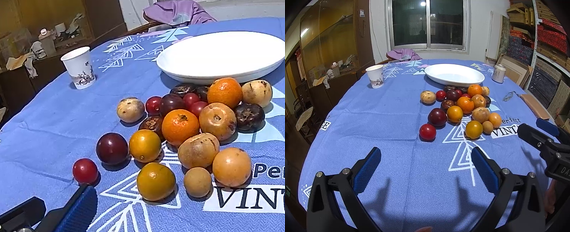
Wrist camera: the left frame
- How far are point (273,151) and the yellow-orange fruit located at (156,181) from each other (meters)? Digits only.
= 0.130
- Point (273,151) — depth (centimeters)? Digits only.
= 22.0
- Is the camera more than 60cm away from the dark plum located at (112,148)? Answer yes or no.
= No.
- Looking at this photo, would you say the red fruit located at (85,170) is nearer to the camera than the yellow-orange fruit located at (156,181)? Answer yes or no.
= No.
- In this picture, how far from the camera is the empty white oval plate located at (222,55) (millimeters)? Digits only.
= 459
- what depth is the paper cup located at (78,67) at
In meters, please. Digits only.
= 0.515
